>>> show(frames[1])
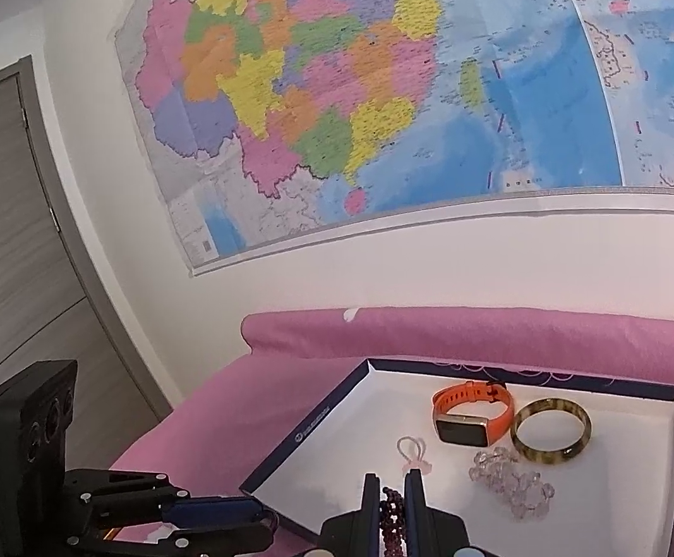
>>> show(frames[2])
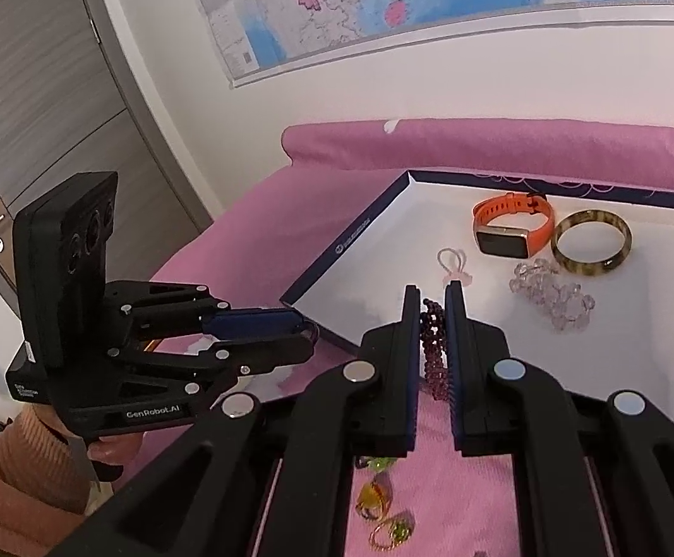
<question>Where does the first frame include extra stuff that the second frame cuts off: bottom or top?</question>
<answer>Top</answer>
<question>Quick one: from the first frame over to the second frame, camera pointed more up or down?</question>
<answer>Down</answer>
